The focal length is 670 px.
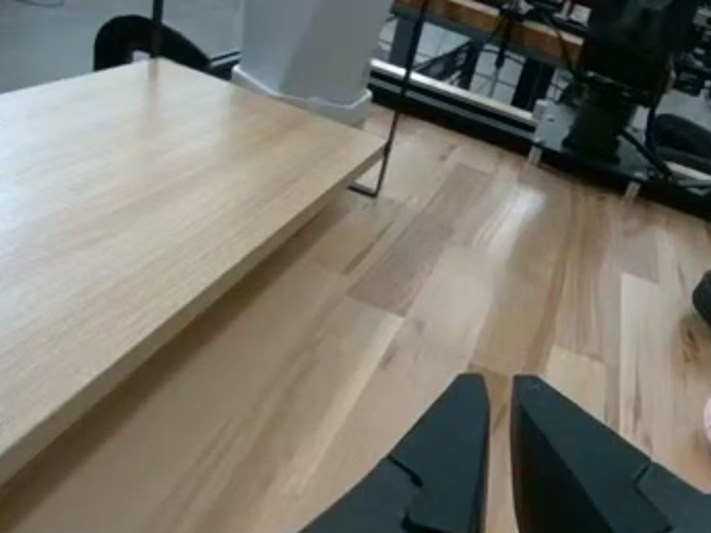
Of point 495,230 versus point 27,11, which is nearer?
point 495,230

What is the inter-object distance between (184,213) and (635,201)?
0.485 metres

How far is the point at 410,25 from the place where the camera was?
1.792 metres

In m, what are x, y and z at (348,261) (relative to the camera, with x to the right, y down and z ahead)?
(-0.003, -0.003, 0.442)

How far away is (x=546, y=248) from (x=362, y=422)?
0.266m

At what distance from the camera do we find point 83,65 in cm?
313.0

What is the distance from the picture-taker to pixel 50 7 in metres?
3.726

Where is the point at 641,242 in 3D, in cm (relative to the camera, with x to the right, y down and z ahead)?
(25.6, -2.2, 57.1)

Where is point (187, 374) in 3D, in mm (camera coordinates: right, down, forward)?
(-77, 51, 322)

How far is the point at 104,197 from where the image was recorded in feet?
1.182

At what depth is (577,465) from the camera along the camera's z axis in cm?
6.9

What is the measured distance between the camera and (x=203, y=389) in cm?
31.6

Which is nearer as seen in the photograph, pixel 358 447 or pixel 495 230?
pixel 358 447

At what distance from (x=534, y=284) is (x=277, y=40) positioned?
0.311 m

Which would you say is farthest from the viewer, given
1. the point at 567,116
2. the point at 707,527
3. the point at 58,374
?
the point at 567,116

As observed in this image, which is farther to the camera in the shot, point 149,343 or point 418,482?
point 149,343

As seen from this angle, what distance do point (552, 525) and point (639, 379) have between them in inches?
13.78

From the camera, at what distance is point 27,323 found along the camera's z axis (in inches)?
10.62

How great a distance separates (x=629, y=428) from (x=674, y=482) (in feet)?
1.019

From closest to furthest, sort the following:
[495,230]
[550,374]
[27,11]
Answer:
[550,374] → [495,230] → [27,11]

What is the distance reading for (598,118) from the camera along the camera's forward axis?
67.7cm

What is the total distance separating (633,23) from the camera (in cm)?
60.6

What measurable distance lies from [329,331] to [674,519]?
0.317m
